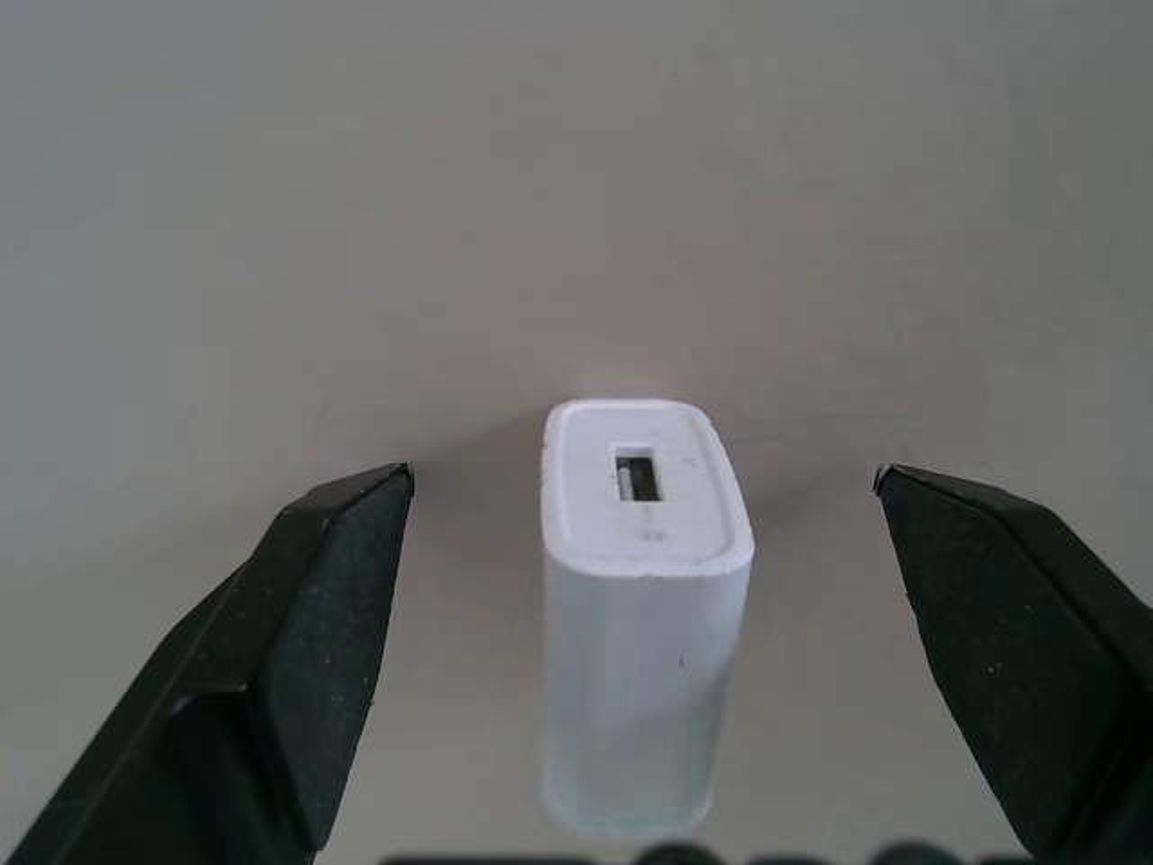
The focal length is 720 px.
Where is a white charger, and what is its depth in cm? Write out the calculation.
Pixel: (645, 608)
Edges: (544, 619), (741, 619)
Apparent size = 741 − 544 = 197 px
True size ≈ 2.3 cm
Depth = focal length × true size ÷ apparent size = 720 × 2.3 ÷ 197 = 8.4 cm
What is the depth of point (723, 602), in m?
0.080
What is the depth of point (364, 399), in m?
0.105
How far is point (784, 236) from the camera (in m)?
0.095
